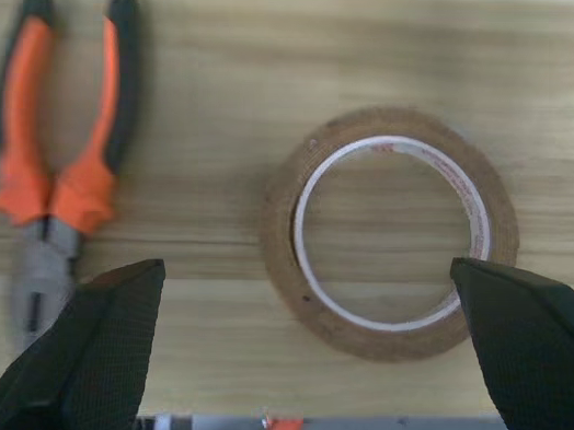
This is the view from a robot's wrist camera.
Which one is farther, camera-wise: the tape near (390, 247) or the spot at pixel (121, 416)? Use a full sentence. For the tape near (390, 247) versus the spot at pixel (121, 416), the deeper object is the tape near (390, 247).
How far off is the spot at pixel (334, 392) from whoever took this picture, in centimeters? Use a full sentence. The distance from the camera to the spot at pixel (334, 392) is 17.3 cm.
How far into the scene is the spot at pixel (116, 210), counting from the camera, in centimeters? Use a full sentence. The spot at pixel (116, 210) appears at a camera distance of 17.1 cm.
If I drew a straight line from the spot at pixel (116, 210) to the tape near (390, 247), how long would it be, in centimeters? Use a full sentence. The distance from the spot at pixel (116, 210) to the tape near (390, 247) is 11.3 cm.
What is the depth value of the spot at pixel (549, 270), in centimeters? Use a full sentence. The estimated depth of the spot at pixel (549, 270) from the camera is 18.9 cm.
